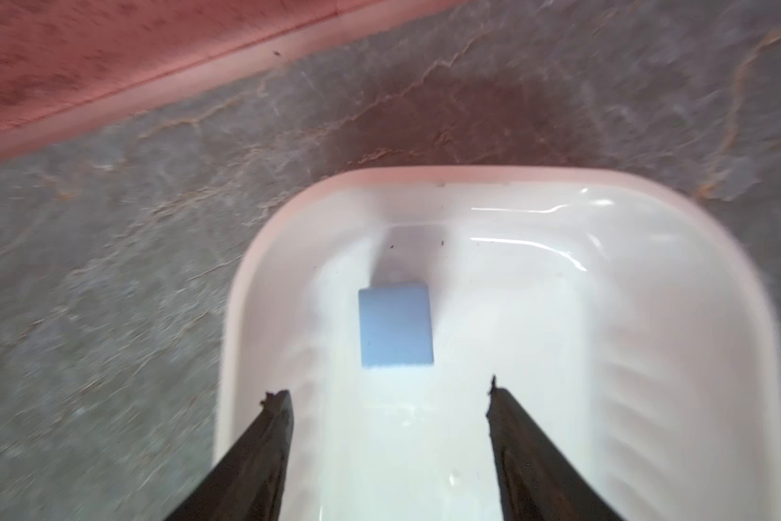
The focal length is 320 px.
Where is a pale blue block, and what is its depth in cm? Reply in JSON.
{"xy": [394, 307], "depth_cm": 13.3}
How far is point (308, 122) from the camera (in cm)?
17.8
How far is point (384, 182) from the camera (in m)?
0.104
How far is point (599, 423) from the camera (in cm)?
14.9
